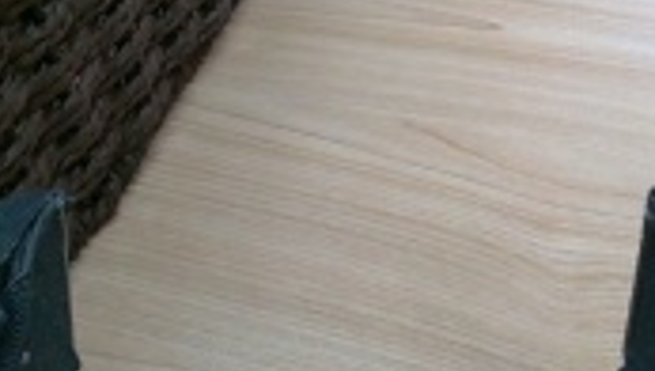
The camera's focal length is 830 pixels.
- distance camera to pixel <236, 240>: 226 millimeters
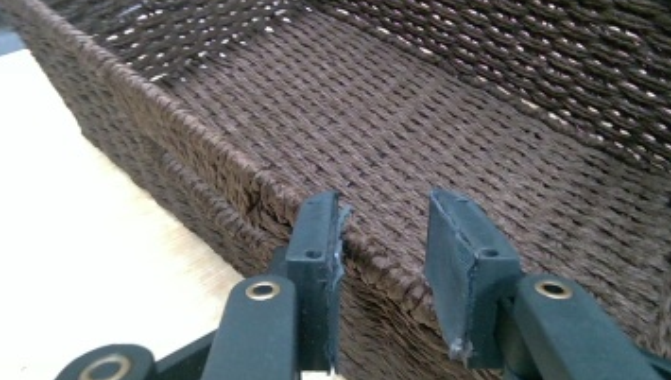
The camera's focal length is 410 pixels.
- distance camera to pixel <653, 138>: 275 millimeters
